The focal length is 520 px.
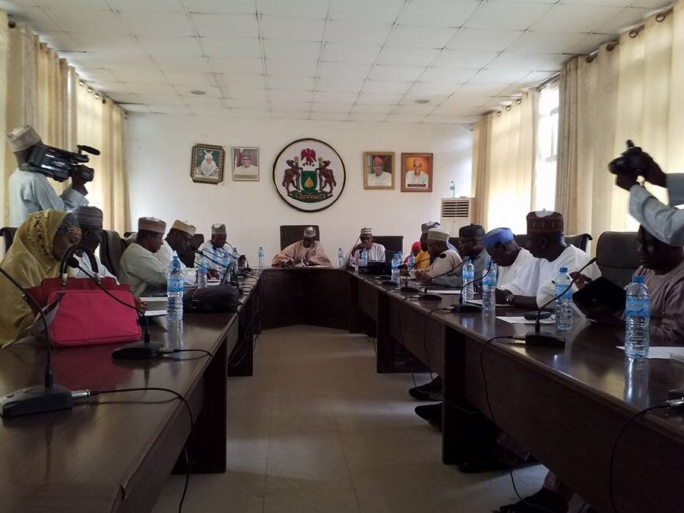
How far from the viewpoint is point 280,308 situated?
5665mm

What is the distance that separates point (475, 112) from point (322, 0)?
3.65 metres

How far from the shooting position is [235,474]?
6.85 ft

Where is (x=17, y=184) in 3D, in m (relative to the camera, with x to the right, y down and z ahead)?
(-2.16, -0.48, 3.44)

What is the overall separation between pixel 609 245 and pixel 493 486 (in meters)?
1.42

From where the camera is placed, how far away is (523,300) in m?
2.44

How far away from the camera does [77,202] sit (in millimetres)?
3630

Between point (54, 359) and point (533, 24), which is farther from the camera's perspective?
point (533, 24)

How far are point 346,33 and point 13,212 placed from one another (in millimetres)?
2829

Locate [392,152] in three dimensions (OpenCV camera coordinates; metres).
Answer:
(0.73, -1.49, 7.41)

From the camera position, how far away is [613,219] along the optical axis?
14.5 ft

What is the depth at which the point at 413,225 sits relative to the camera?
753cm

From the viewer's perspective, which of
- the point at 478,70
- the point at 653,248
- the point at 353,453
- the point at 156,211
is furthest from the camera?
the point at 156,211

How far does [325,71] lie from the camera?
5.15 meters

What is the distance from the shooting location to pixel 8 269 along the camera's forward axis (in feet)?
6.00

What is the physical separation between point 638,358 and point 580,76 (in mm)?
4290

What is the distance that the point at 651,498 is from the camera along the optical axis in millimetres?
970

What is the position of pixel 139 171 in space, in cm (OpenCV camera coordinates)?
(-274, -115, 699)

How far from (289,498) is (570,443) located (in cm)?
107

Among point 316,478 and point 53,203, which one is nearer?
point 316,478

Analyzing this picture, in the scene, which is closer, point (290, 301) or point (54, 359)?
point (54, 359)

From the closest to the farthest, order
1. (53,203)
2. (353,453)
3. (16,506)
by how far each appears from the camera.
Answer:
(16,506)
(353,453)
(53,203)

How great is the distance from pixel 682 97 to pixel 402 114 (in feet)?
11.9
